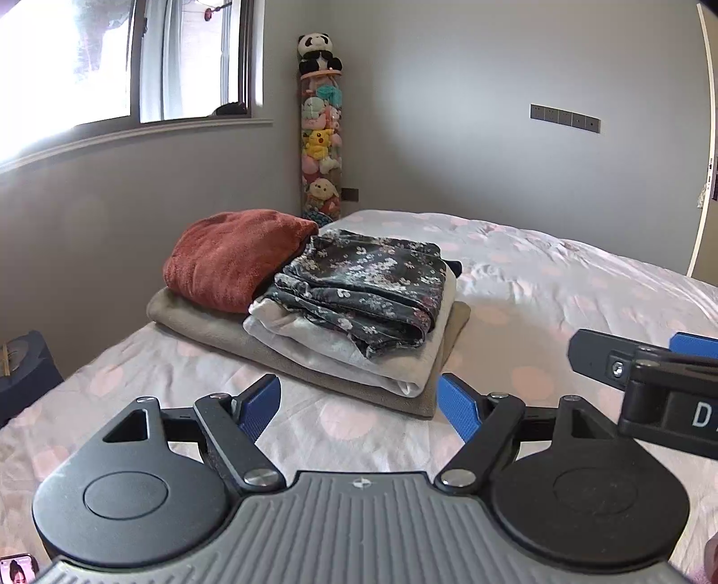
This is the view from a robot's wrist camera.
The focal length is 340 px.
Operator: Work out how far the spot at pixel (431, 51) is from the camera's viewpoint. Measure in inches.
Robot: Approx. 59.8 in.
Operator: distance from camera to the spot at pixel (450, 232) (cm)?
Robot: Approx. 107.5 cm.
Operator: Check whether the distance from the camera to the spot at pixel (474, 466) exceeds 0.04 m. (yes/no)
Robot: Yes.
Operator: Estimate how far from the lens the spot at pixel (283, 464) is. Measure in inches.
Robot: Approx. 11.4 in.
